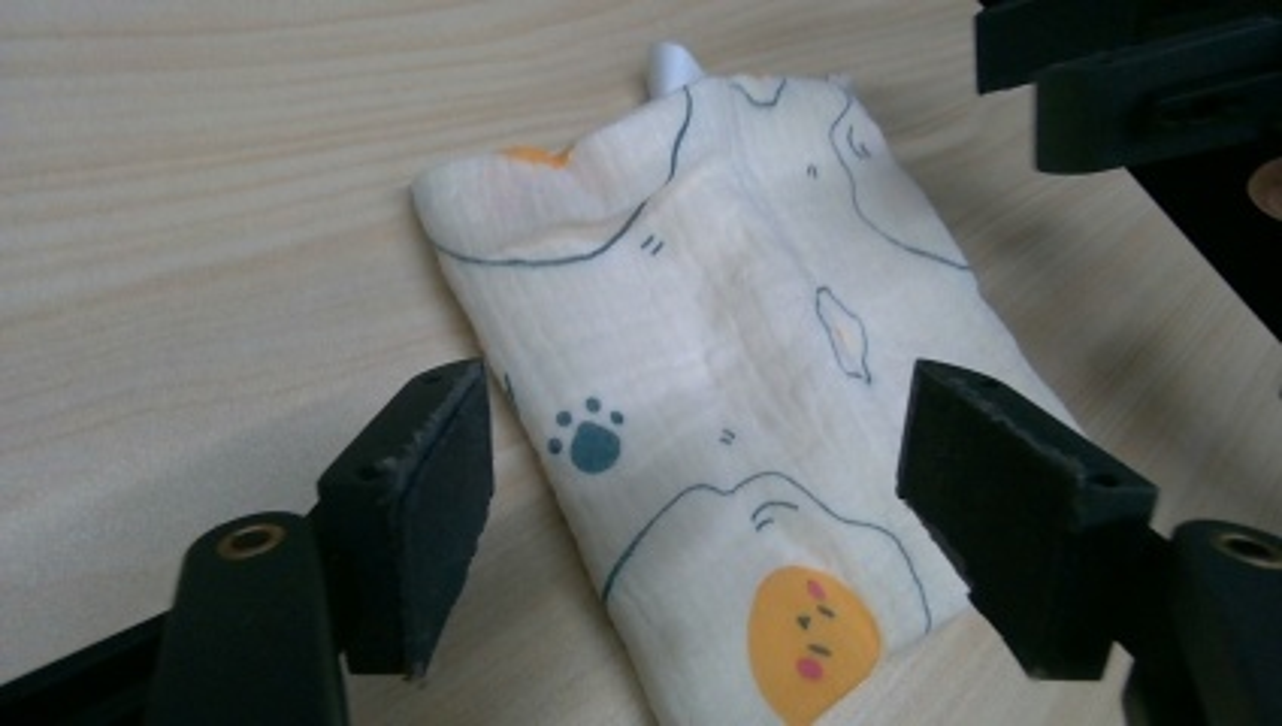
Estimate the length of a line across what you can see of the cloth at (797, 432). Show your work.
True size ≈ 13.8 cm
Endpoints: (641, 107), (900, 644)
Size in the image = √((900 - 641)² + (644 - 107)²) = 596 px
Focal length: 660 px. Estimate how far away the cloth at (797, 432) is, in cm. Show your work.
Distance = focal length · true size / size in the image = 660 · 13.8 / 596 = 15.3 cm
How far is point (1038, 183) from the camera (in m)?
0.284
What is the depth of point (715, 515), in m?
0.136
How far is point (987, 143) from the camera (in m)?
0.282
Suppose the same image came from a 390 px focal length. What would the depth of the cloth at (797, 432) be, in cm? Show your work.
Distance = focal length · true size / size in the image = 390 · 13.8 / 596 = 9.0 cm
